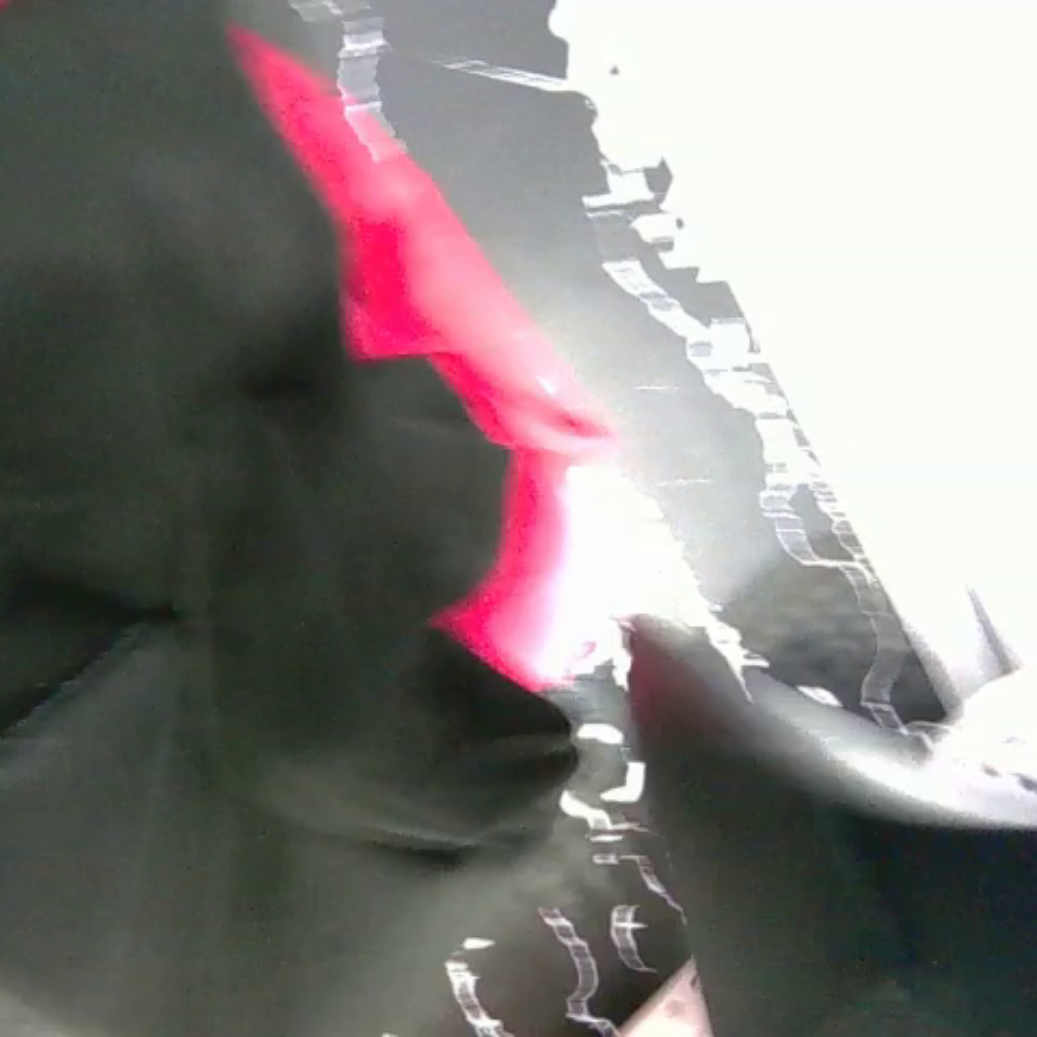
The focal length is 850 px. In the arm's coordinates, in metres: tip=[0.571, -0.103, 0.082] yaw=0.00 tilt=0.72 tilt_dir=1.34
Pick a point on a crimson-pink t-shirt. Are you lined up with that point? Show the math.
Crimson-pink t-shirt: at (420, 284)
Where the gripper would land if it went straight down: (356, 574)
Offset right in the image ~ 0.018 m
Offset up in the image ~ 0.067 m
Image right, in the arm's axes = (cos(yaw), sin(yaw)) = (cos(0.00), sin(0.00)) = (1.000, 0.000)
Image up, in the arm's axes = (-sin(yaw), cos(yaw)) = (0.000, 1.000)
Move = offset right * image right + offset up * image up = 0.018 * (1.000, 0.000) + 0.067 * (0.000, 1.000) = (0.018, 0.067) m
Goal = tip + move = (0.571, -0.103) + (0.018, 0.067) = (0.589, -0.036) m
Distance to move = sqrt(0.018**2 + 0.067**2) = 0.069 m
Lined up (within 0.02 m)? 0.069 >= 0.02, so no
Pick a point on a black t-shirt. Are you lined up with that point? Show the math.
Black t-shirt: at (33, 389)
Where the gripper would land if it went straight down: (356, 574)
Offset right in the image ~ -0.067 m
Offset up in the image ~ 0.044 m
Image right, in the arm's axes = (cos(yaw), sin(yaw)) = (cos(0.00), sin(0.00)) = (1.000, 0.000)
Image up, in the arm's axes = (-sin(yaw), cos(yaw)) = (0.000, 1.000)
Move = offset right * image right + offset up * image up = -0.067 * (1.000, 0.000) + 0.044 * (0.000, 1.000) = (-0.067, 0.044) m
Goal = tip + move = (0.571, -0.103) + (-0.067, 0.044) = (0.504, -0.059) m
Distance to move = sqrt((-0.067)**2 + 0.044**2) = 0.080 m
Lined up (within 0.02 m)? 0.080 >= 0.02, so no
